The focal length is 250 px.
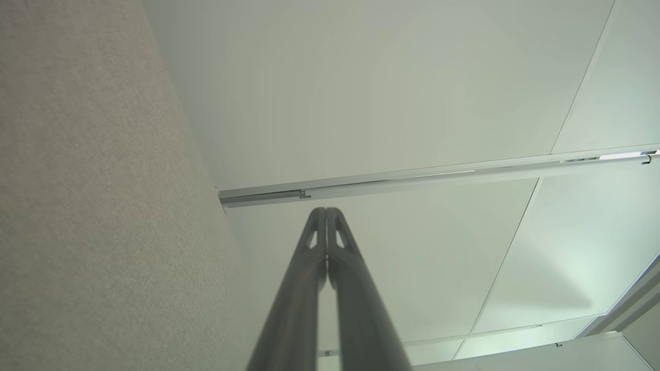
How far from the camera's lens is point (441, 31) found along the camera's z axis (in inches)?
21.70

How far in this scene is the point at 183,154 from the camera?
31.4 cm

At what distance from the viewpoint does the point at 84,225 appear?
16.2 centimetres

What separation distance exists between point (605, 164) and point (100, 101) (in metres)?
1.237

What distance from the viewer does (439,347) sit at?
4.533 feet

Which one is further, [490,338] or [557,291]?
[490,338]

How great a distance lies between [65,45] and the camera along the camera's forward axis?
0.526 feet

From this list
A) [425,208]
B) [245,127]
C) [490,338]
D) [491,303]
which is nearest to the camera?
[245,127]

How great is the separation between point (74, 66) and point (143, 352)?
22.1cm

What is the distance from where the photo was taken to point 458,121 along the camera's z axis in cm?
68.1

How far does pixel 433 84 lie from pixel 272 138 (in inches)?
16.67

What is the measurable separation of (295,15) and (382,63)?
0.698 ft

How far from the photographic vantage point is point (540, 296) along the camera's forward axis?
120.4 cm

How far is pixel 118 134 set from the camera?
0.203 meters

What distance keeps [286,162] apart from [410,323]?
1.023 m

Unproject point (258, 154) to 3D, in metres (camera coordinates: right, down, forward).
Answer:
(-0.189, -0.116, 0.661)

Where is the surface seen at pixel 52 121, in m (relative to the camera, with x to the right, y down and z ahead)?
(-0.173, -0.048, 0.148)

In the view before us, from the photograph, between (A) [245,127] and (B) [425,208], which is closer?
(A) [245,127]

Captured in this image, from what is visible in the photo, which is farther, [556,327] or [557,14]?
[556,327]

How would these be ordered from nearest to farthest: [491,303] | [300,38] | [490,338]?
[300,38] → [491,303] → [490,338]

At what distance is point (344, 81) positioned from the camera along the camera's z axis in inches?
23.15

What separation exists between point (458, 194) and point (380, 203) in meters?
0.262

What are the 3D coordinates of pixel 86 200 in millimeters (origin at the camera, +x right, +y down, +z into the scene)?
(-166, 1, 166)
